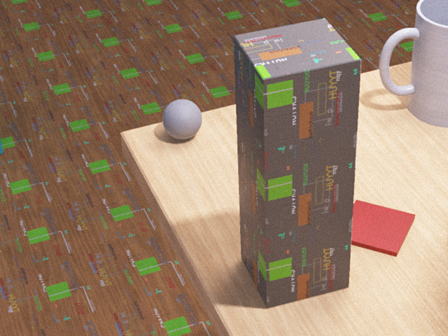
What's the range from the camera to the box at <296, 158> (millimetres)? Answer: 704 mm
Find the distance between the tile at <379, 227> and the camera. Measure in millimetres. Answer: 853 mm
What's the range from the camera to pixel <122, 127> (millimetres)? Answer: 2331 mm
how far behind pixel <267, 100>, depth-wise, is the ball at <182, 119> (millimetres)? Answer: 287 mm
How far is the mug at <424, 64> from where the picture was taken (millimetres)? Answer: 954 mm
How far back from the lens is pixel <97, 194> (millimetres)? Answer: 2124 mm
